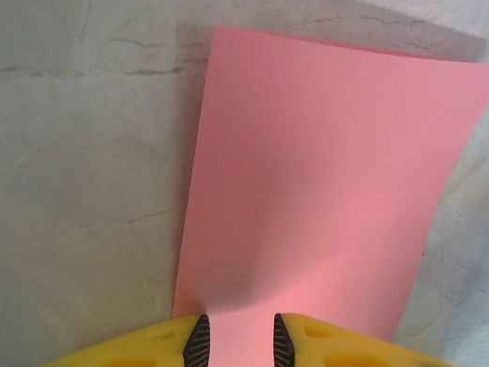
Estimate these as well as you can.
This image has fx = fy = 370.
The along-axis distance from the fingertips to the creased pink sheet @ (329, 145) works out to 0.018 m.
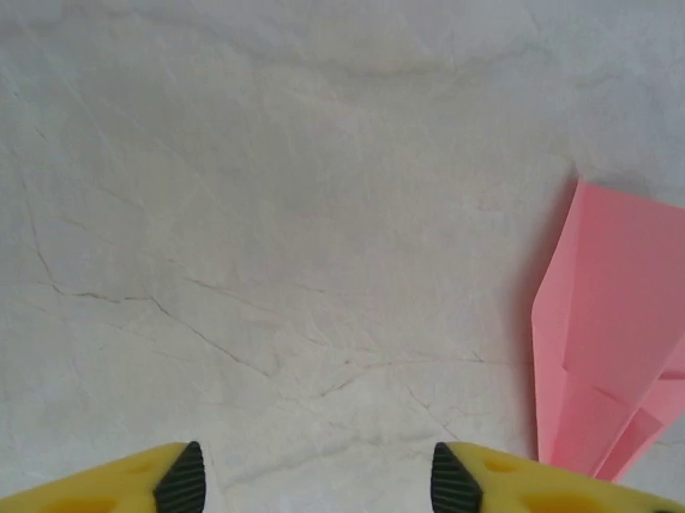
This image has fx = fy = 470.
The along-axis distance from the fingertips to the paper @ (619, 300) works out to 0.157 m.
